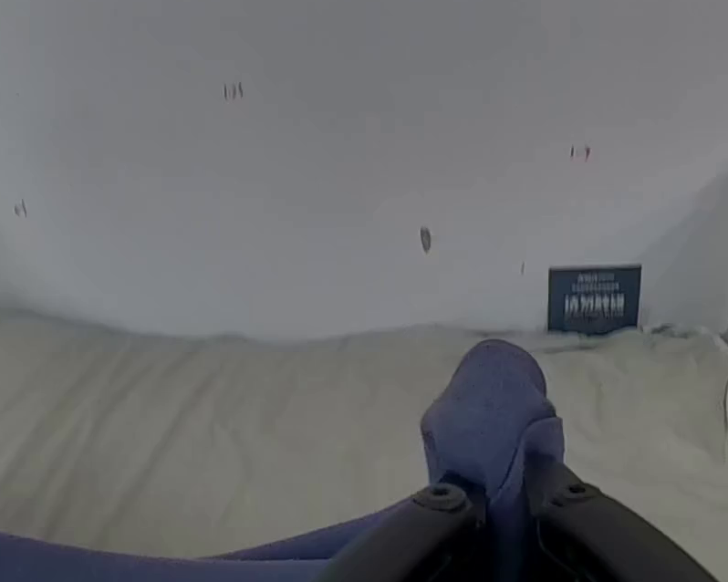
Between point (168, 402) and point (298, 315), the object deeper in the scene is point (298, 315).
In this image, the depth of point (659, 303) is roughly 88 cm.
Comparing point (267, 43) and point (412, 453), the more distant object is point (267, 43).
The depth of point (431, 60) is 79 cm.
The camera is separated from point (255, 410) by 80 cm.
